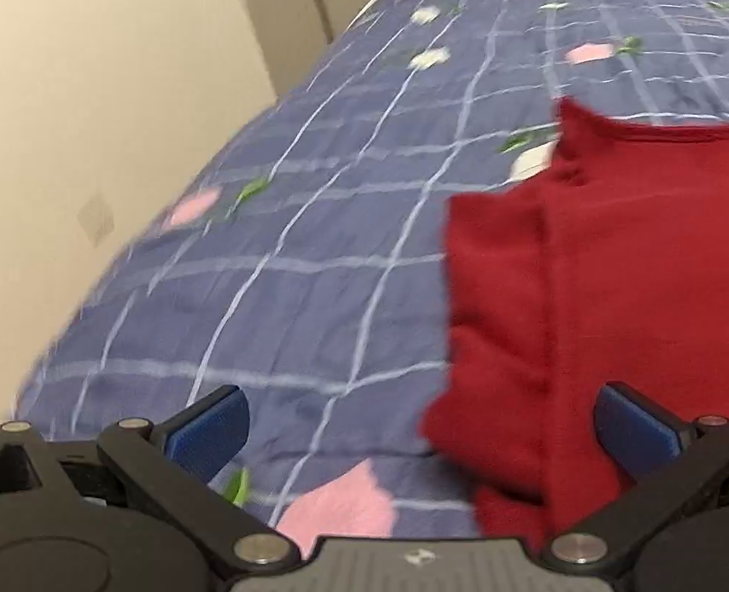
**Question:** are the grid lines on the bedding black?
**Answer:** No, the grid lines are white or pale.

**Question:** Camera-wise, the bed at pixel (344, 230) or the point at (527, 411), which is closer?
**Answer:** The point at (527, 411).

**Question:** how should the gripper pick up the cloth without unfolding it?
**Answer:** Pinch all the layers together, lift slowly.

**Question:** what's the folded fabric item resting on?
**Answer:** It's lying on top of the patterned bedspread.

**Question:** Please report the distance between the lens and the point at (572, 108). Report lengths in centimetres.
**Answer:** 24.2 centimeters.

